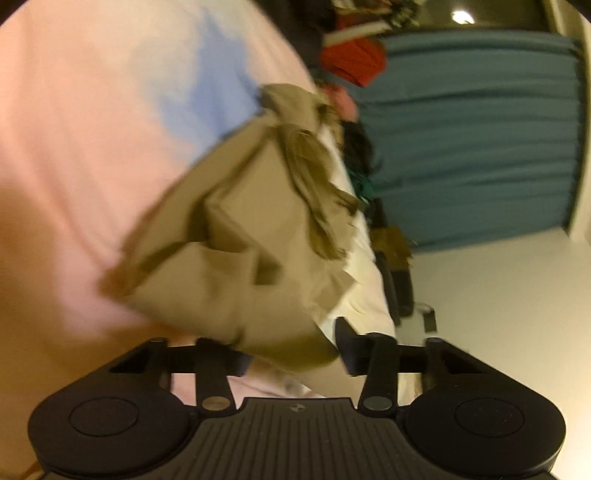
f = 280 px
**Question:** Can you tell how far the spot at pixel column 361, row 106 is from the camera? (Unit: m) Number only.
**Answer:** 1.374

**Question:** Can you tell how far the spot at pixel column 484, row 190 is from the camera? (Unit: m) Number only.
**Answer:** 1.606

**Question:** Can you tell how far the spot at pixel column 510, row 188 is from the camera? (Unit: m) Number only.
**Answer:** 1.524

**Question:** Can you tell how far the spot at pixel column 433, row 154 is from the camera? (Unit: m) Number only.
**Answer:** 1.518

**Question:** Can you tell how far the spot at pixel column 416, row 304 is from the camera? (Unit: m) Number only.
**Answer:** 1.809

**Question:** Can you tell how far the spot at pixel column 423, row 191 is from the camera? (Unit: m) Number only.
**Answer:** 1.739

